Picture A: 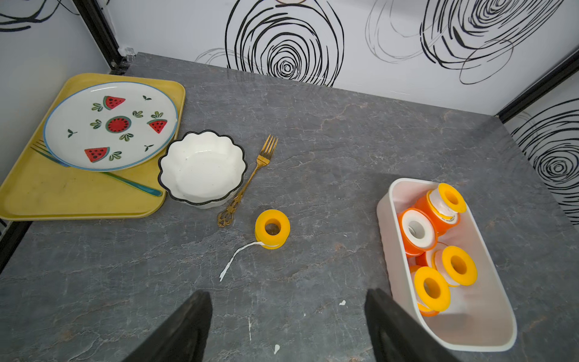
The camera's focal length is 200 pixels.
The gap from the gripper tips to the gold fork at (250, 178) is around 31.1 cm.
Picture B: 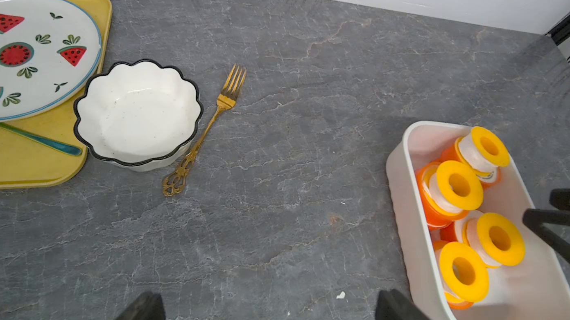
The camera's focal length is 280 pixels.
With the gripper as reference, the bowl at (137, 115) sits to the left.
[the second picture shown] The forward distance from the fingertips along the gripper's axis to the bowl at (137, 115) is 27.5 cm.
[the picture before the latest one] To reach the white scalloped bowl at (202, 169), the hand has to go left.
